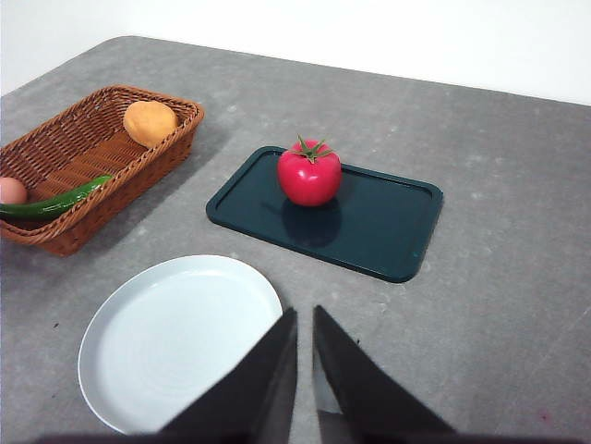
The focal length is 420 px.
1. Suppose someone at the camera is told the glossy red tomato @ (x=308, y=172) is rightward of the green pepper @ (x=51, y=203). Were they told the truth?
yes
2. Which side edge of the image is the dark rectangular tray @ (x=388, y=223) not close to, right or left?
left
3. Wiping the photo from its left edge toward its right edge, which gets reached sooner, the glossy red tomato @ (x=308, y=172) or the orange rounded fruit @ (x=149, y=122)?
the orange rounded fruit
4. If the green pepper @ (x=51, y=203) tows the orange rounded fruit @ (x=149, y=122) behind it, which way is the pair heading in the image, left or right?
left
